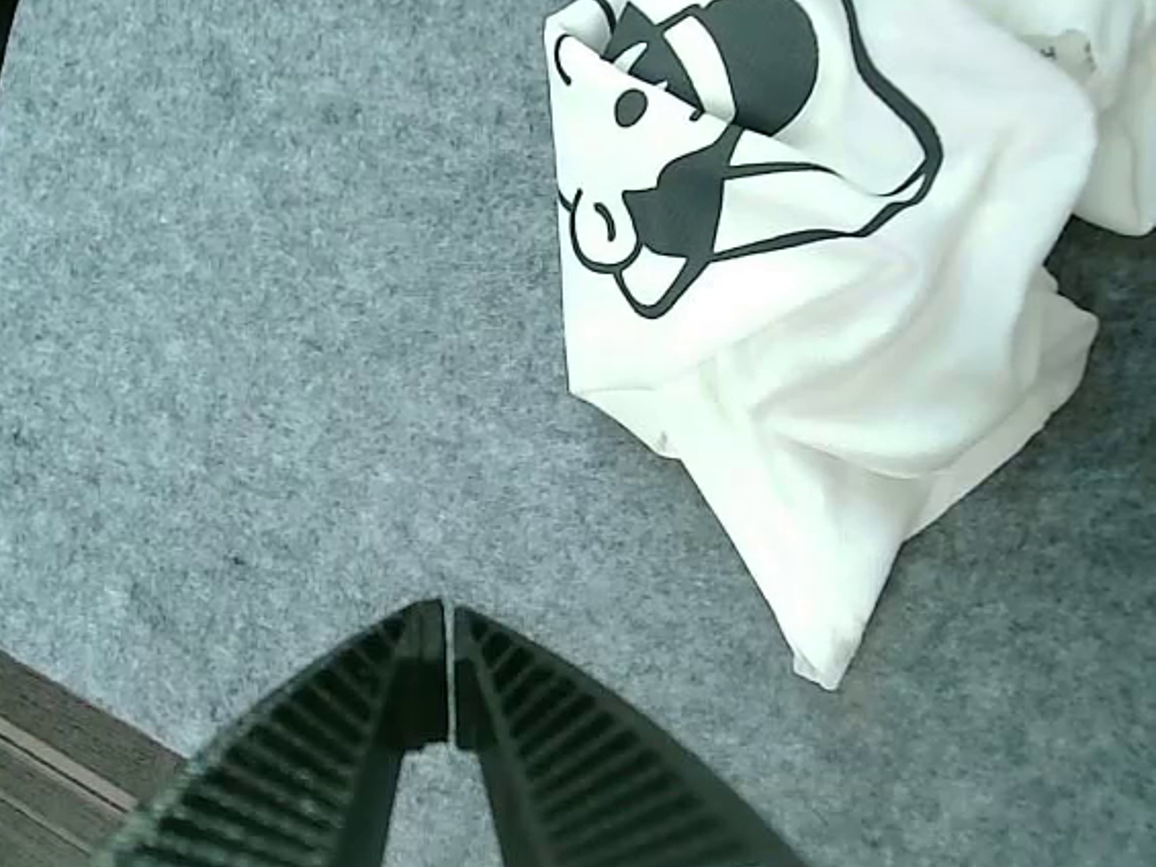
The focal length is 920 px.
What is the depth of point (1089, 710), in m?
0.24
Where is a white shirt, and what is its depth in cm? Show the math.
Position in the image: (809, 285)
Opposite edges: (565, 333), (1095, 333)
Size in pixels = 1095 − 565 = 530 px
True size ≈ 13.3 cm
Distance from the camera = focal length × true size / size in pixels = 920 × 13.3 / 530 = 23.1 cm
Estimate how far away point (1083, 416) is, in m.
0.24
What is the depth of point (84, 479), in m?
0.35
